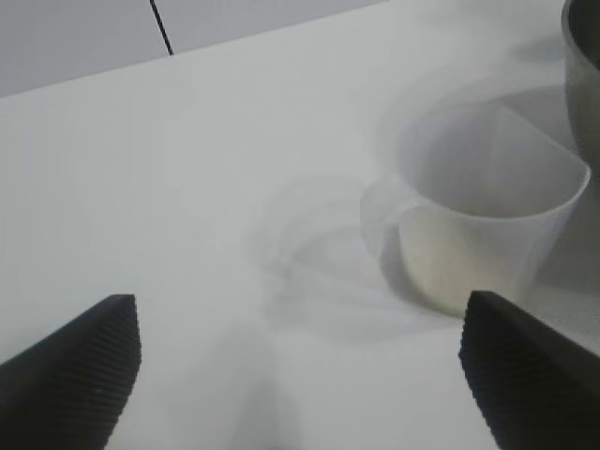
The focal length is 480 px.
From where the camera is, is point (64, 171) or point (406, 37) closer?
point (64, 171)

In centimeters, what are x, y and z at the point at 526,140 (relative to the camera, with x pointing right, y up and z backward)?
(13.7, 4.5, -30.4)

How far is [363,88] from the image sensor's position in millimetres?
368

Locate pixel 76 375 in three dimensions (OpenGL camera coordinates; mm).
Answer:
(-44, -31, -93)

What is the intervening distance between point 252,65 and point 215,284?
22.4 centimetres

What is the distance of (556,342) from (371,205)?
19.3 centimetres

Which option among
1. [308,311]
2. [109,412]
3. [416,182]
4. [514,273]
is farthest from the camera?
[416,182]

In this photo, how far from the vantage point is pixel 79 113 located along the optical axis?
1.275 feet

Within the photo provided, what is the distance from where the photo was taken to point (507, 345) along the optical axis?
0.101 meters

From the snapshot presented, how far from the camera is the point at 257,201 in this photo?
0.976 ft

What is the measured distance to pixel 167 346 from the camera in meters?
0.238

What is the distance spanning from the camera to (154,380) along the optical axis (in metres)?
0.227

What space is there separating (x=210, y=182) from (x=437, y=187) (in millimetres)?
143

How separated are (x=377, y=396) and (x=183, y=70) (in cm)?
31.9

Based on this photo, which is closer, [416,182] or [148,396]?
[148,396]

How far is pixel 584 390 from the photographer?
77 mm

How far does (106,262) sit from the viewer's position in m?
0.278

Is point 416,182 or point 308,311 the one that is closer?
point 308,311

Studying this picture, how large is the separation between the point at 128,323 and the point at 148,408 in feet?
0.398

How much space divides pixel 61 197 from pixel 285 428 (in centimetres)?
21.8

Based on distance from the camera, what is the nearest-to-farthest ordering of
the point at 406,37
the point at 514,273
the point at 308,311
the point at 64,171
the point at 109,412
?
the point at 109,412
the point at 514,273
the point at 308,311
the point at 64,171
the point at 406,37

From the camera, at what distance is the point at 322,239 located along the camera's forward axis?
10.66 inches

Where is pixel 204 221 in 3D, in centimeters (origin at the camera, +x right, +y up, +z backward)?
(-6.1, -0.5, -29.1)
